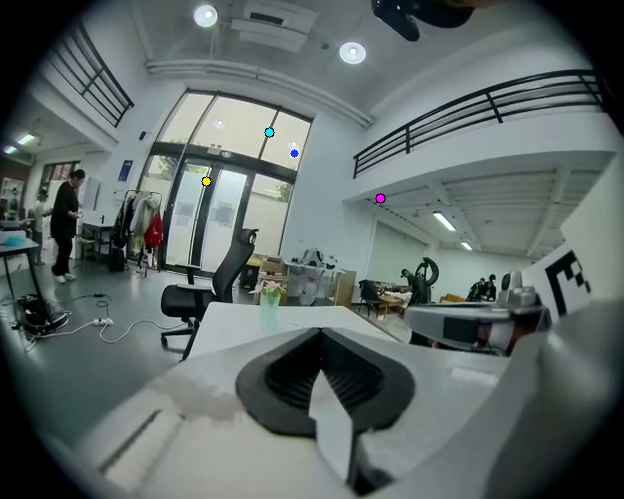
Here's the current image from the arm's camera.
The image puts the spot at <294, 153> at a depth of 3.09 m.
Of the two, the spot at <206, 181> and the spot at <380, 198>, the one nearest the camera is the spot at <206, 181>.
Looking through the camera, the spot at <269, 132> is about 2.80 m away.
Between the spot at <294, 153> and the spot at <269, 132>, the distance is 0.81 m.
